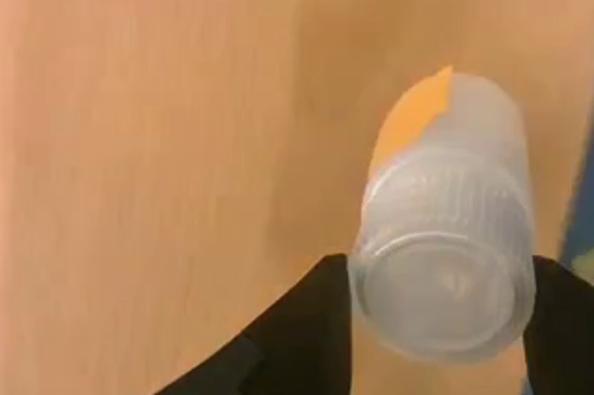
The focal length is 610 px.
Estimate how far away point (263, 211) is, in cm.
17.1
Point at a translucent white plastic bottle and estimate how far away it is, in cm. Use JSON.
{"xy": [442, 274], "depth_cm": 10.1}
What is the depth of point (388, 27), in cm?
15.7
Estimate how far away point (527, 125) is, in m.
0.157
